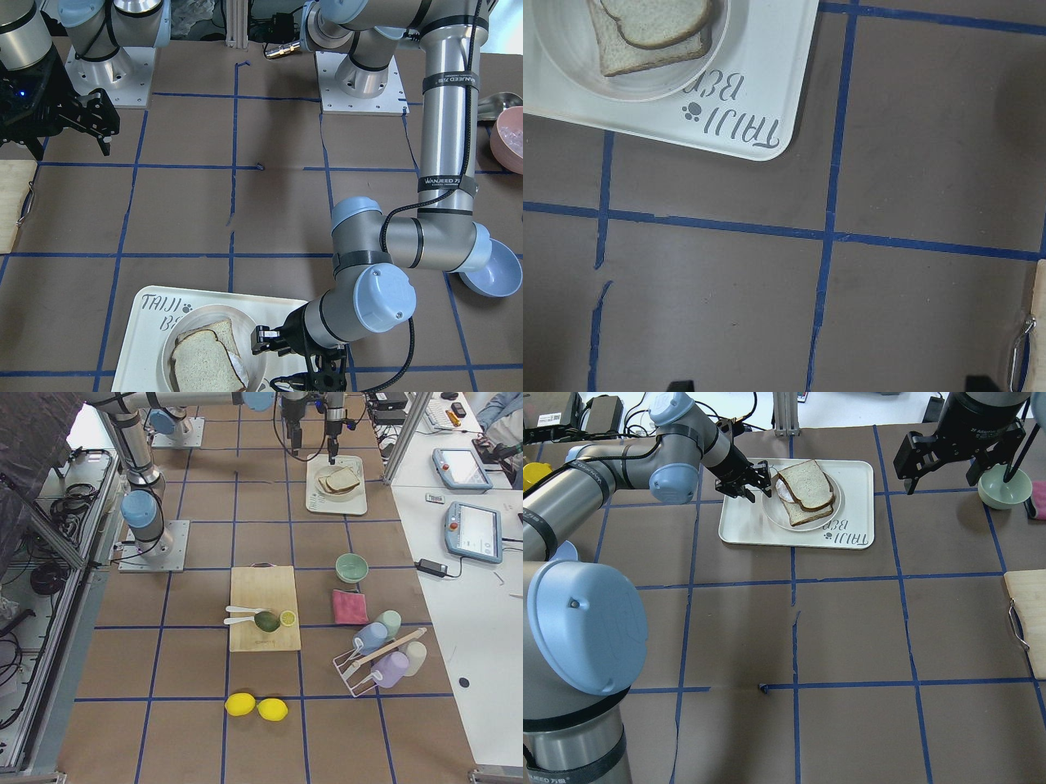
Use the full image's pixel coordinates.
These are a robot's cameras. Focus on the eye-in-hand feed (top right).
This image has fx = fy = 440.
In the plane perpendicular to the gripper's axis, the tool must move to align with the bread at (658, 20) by 149 millimetres to the left and 239 millimetres up.
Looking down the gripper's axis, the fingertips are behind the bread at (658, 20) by 302 millimetres.
